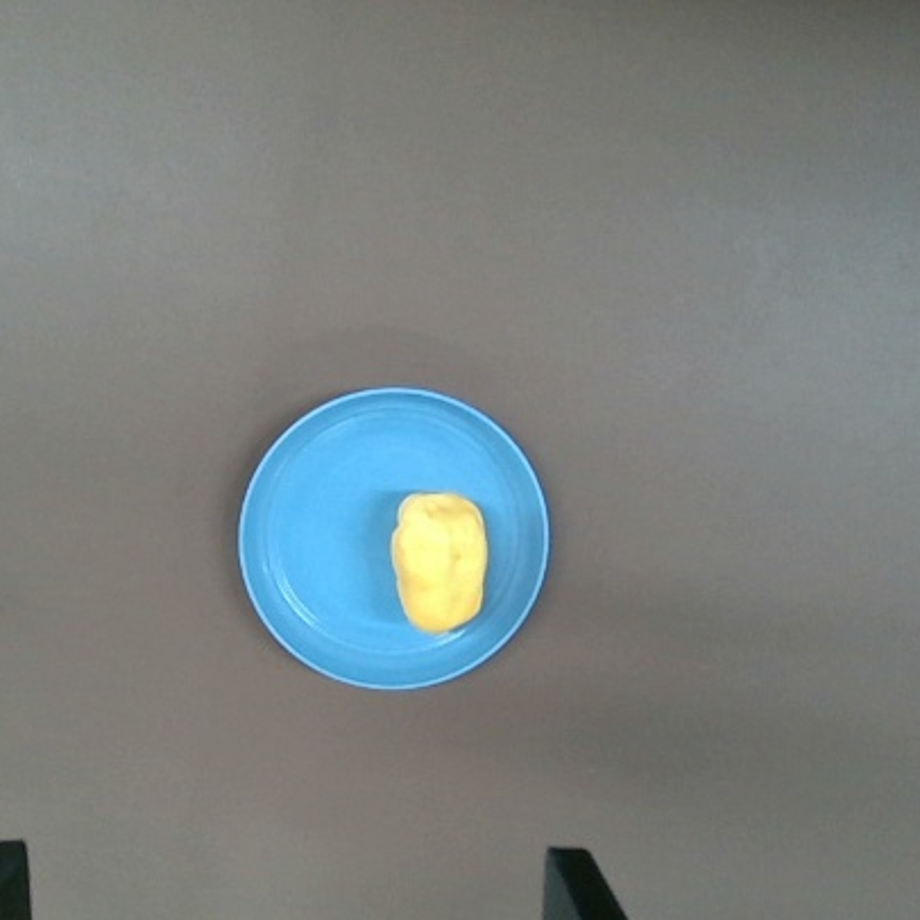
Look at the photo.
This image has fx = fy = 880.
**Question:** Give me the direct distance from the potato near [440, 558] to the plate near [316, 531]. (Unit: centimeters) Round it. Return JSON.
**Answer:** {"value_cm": 9}

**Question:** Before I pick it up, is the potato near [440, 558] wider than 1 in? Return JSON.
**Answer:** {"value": true}

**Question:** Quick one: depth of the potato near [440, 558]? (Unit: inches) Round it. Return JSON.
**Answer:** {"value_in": 21}

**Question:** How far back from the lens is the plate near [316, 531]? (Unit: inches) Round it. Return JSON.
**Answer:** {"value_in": 23}

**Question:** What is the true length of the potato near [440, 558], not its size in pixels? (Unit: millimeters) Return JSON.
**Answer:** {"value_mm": 87}

